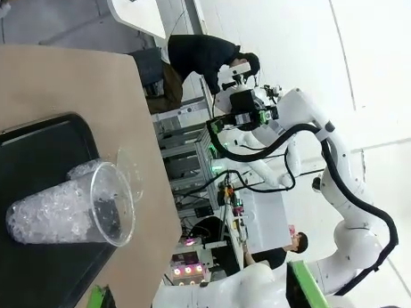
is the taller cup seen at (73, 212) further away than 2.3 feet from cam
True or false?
False
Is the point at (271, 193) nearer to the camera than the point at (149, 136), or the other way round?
I'd say the point at (149, 136).
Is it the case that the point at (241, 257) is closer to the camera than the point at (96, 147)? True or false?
False
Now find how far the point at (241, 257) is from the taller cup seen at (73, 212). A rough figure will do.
That's roughly 9 feet.
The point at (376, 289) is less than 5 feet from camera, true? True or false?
False
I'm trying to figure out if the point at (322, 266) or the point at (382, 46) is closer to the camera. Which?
The nearer one is the point at (322, 266).
